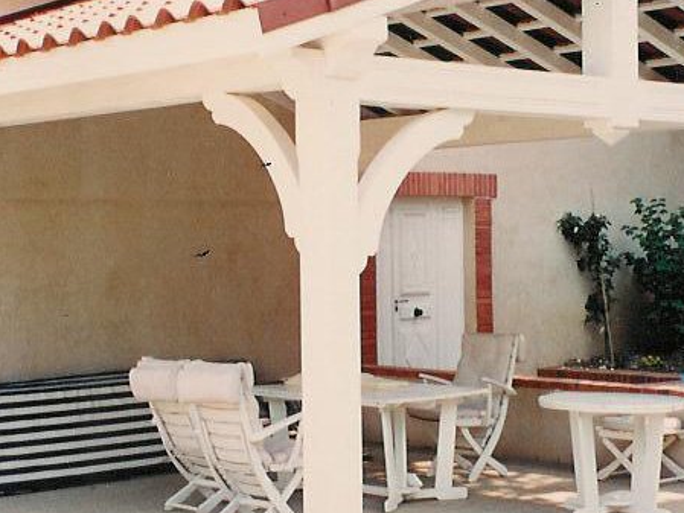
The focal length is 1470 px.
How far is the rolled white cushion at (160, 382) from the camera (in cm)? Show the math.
Endpoints: (128, 375), (178, 375)
Actual size ≈ 27.9 cm
Apparent size = 178 - 128 = 50 px
Depth = focal length * actual size / apparent size = 1470 * 27.9 / 50 = 820.3 cm
